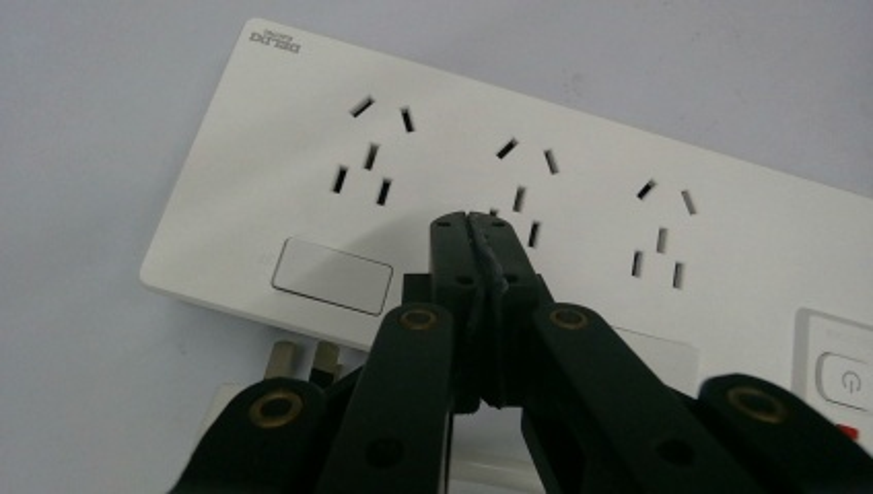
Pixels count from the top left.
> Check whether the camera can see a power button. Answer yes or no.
yes
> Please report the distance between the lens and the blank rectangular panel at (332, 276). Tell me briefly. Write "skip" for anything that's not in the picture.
The camera is separated from the blank rectangular panel at (332, 276) by 119 millimetres.
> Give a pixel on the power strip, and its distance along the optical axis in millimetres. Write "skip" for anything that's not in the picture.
(575, 165), 134 millimetres
